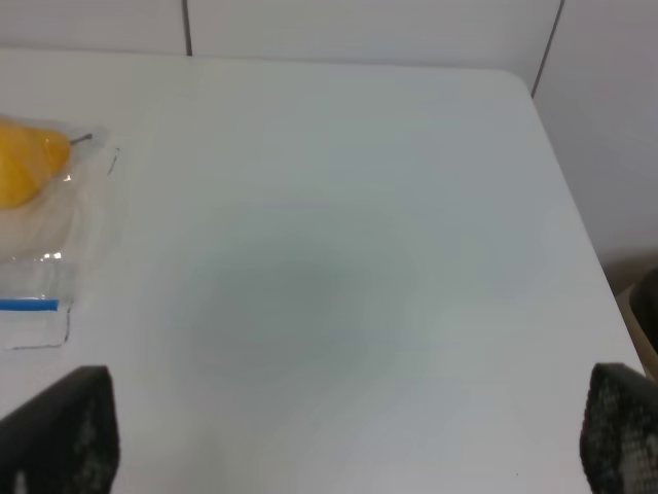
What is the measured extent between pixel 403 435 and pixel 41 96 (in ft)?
1.557

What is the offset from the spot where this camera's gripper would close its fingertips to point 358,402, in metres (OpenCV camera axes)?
(0.016, 0.074, 0.303)

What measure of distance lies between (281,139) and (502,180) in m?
0.214

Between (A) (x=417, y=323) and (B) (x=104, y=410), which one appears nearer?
(B) (x=104, y=410)

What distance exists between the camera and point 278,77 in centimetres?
67.5

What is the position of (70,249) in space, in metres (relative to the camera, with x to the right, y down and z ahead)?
(-0.203, 0.001, 0.491)

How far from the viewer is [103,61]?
668mm

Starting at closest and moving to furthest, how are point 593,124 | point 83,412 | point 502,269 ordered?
point 83,412
point 502,269
point 593,124

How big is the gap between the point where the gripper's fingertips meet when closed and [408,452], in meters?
0.303

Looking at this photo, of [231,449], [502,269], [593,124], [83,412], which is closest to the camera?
[83,412]

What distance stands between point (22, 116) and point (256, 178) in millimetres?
233

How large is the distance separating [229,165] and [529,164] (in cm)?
28.8

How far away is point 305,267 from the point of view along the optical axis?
499 millimetres

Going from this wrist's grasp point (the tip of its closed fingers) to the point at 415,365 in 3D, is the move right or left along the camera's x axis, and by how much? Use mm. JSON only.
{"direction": "right", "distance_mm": 58}

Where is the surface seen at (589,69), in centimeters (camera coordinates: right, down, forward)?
(30.1, -20.9, 73.8)

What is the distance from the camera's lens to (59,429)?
9.6cm

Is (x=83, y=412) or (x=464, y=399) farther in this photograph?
(x=464, y=399)

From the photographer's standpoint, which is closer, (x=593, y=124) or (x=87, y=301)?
(x=87, y=301)

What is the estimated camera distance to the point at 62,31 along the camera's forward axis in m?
0.683

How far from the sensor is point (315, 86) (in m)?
0.669

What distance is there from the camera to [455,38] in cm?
70.5

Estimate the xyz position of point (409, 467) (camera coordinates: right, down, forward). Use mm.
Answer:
(49, 137, 395)

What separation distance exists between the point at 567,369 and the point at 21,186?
0.437 meters

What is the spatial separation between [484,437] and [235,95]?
41.7 cm

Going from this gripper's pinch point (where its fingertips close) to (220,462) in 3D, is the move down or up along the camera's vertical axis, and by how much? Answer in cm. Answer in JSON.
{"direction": "down", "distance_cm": 10.2}

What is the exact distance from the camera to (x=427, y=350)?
45.5 centimetres

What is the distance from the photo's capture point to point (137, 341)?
1.448 ft
